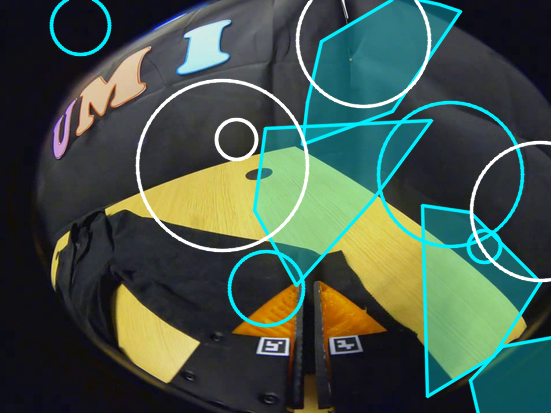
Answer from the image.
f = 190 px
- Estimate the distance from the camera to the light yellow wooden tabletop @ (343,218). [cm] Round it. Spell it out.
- Twenty-one centimetres.
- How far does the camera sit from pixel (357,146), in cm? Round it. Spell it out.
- Sixty-six centimetres.
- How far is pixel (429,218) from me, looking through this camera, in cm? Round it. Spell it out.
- Fifty centimetres.
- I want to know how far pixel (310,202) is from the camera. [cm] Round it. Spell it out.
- Twenty-five centimetres.
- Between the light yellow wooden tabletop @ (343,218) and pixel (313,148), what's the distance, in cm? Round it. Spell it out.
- Forty-seven centimetres.
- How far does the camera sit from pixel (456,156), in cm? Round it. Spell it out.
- Thirty-four centimetres.
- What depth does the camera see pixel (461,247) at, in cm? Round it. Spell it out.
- Thirty-nine centimetres.
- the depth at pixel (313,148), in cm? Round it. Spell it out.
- Sixty-one centimetres.
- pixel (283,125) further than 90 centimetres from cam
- Nope.
